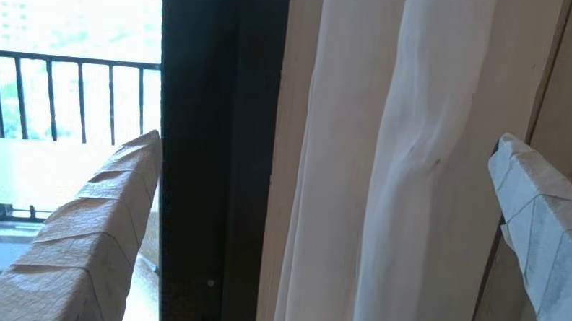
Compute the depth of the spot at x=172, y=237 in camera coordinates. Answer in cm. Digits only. 51.3
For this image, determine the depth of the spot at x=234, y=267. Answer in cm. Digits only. 49.1
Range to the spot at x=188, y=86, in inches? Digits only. 18.1
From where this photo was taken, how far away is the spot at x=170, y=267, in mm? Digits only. 524
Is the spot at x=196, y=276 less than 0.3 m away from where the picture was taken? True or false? false
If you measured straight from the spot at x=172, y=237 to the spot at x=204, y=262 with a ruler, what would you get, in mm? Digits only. 44
